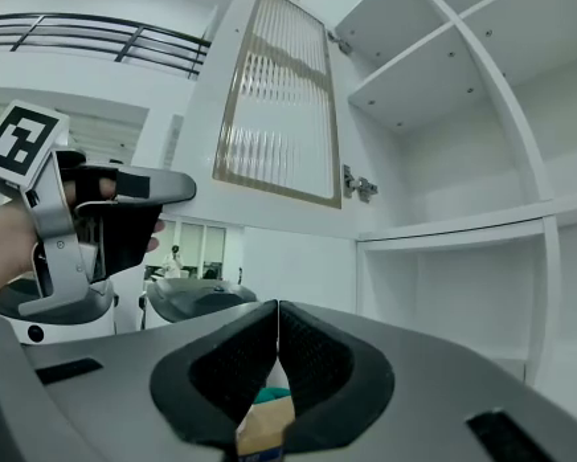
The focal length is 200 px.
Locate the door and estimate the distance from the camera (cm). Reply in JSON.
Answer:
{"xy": [278, 97], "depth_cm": 28.8}

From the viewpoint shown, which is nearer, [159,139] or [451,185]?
[451,185]

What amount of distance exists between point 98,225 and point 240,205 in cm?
15.3

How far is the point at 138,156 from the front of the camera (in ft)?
3.93

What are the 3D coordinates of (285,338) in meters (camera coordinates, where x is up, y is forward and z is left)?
(-0.060, 0.107, 0.002)

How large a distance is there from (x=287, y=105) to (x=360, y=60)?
0.40 metres

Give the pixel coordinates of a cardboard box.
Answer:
(262, 444)

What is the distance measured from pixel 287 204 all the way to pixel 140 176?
0.602ft

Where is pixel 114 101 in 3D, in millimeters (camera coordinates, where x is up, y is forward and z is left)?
(1016, 1093, 1424)

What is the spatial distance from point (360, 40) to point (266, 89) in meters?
0.47

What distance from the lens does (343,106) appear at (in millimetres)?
368

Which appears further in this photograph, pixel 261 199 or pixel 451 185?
pixel 451 185

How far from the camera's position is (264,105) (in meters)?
0.27

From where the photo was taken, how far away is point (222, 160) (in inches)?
9.21

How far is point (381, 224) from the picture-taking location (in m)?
0.38

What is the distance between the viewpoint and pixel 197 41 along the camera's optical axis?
5.198 feet

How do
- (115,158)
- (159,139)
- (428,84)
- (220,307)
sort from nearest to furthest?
1. (428,84)
2. (220,307)
3. (159,139)
4. (115,158)

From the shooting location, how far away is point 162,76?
1.27 m

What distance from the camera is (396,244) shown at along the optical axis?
0.28 meters
